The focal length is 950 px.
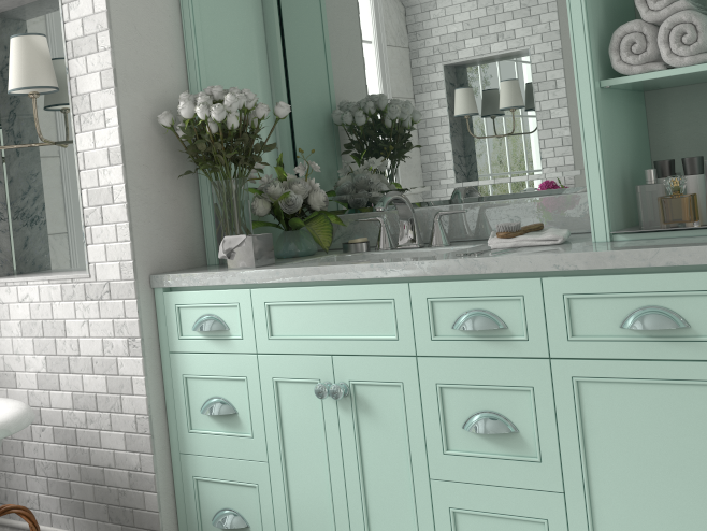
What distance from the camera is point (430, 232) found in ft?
11.5

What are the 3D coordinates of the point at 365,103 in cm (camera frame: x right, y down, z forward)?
(5, -62, 360)

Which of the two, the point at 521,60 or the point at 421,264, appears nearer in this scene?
the point at 421,264

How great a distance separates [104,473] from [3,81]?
1.65 m

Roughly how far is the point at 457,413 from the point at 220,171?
1397 millimetres

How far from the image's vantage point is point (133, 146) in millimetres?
3290

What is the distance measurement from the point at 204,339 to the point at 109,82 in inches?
37.3

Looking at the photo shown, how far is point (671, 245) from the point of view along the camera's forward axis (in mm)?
2354

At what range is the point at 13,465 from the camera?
3787 mm

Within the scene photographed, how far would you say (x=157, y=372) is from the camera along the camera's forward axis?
3.35m

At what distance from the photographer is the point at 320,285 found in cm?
297

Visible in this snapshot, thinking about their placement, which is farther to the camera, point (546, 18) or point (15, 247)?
point (15, 247)

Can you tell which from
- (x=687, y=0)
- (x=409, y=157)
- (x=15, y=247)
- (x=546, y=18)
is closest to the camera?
(x=687, y=0)

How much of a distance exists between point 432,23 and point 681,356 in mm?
1605

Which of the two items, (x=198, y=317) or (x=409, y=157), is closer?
(x=198, y=317)

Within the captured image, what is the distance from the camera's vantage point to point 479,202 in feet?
11.0

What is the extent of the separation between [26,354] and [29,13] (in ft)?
4.44

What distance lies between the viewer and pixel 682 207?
516 inches

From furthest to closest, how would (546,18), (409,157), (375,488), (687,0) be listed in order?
(409,157)
(546,18)
(375,488)
(687,0)

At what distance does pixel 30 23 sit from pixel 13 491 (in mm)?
1865

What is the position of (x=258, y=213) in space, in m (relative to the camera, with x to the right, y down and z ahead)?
(-0.35, -0.19, 3.48)

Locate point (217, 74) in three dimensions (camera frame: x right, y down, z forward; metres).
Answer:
(-0.52, -0.73, 3.57)

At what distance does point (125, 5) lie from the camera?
3.28 metres
